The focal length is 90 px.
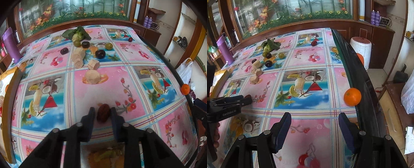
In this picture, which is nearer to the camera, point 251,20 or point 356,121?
point 356,121

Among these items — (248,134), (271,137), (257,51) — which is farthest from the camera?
(257,51)

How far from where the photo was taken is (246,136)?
14.9cm

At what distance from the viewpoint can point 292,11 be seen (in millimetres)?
982

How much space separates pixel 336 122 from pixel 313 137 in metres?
0.05

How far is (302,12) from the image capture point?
988mm

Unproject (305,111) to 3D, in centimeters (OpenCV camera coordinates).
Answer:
(-1.1, 5.4, 18.0)

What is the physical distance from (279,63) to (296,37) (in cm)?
22.4

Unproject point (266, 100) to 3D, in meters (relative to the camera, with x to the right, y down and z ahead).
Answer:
(-0.109, 0.039, 0.214)

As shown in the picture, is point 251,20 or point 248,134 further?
point 251,20

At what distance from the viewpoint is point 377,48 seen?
3.379 ft

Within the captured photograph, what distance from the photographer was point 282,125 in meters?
0.09

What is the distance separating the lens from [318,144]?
0.431 feet

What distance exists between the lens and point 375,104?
6.39 inches

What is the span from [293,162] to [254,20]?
160.9 cm

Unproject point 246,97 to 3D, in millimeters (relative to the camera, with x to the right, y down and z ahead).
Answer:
(-172, 34, 209)

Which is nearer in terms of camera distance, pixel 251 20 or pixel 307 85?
pixel 307 85

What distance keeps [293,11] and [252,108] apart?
4.292 ft

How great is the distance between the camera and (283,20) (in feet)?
3.49

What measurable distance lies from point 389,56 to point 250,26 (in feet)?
7.27

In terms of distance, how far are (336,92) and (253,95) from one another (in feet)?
0.72

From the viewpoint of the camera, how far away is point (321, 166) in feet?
0.34

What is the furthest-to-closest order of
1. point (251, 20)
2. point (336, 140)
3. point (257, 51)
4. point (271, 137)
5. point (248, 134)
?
point (251, 20), point (257, 51), point (248, 134), point (336, 140), point (271, 137)
